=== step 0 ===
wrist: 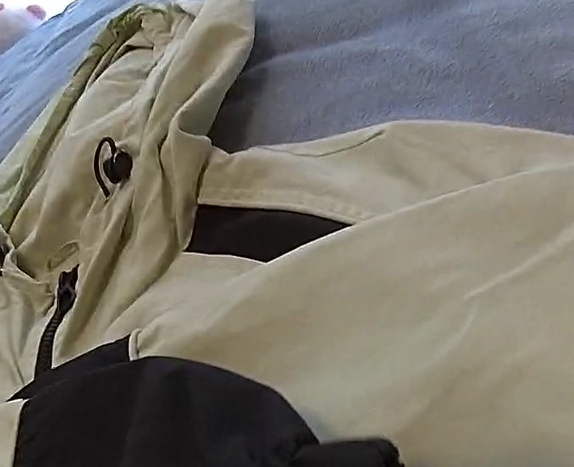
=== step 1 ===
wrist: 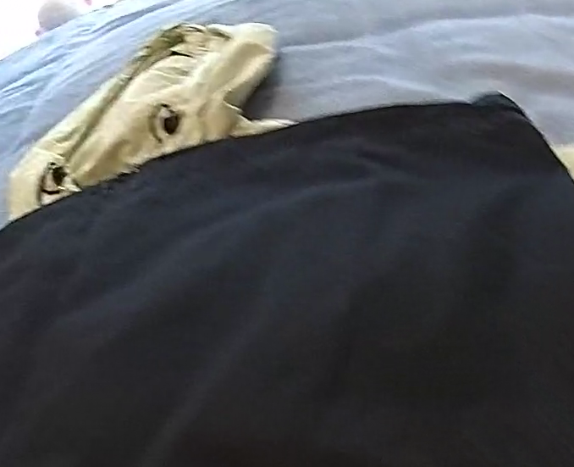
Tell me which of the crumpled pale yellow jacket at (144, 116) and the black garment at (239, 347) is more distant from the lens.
the crumpled pale yellow jacket
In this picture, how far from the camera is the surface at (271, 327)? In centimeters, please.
21.8 cm
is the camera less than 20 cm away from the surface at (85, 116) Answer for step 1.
no
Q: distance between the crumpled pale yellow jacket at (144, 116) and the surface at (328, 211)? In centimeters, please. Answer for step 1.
22.1 cm
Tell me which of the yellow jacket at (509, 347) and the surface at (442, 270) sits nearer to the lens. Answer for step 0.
the yellow jacket at (509, 347)
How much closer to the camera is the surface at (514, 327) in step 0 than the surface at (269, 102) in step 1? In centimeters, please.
27.7 cm
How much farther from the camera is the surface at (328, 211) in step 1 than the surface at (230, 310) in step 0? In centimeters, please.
7.2 cm
